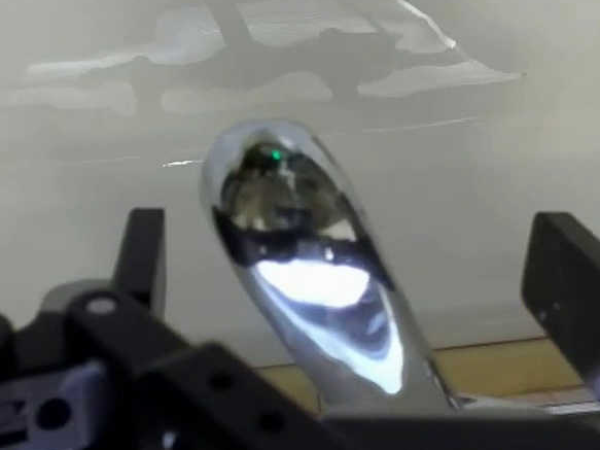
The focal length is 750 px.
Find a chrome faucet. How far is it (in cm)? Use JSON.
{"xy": [295, 235], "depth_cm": 14.0}
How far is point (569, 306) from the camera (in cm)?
14.3
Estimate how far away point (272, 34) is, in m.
0.503
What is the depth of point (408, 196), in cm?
53.3
